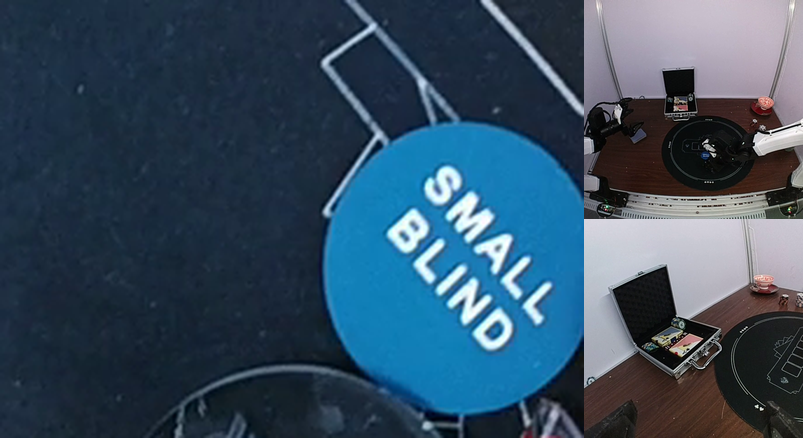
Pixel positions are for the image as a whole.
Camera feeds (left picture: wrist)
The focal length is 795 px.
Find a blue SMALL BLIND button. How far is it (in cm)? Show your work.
Position in the image: (477, 267)
Opposite edges: (430, 407), (487, 125)
Size in pixels = √((487 − 430)² + (407 − 125)²) = 288 px
True size ≈ 4.8 cm
Distance from the camera = focal length × true size ÷ size in pixels = 795 × 4.8 ÷ 288 = 13.2 cm
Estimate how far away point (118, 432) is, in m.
0.129
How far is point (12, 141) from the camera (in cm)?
13.6
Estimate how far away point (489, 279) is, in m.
0.127
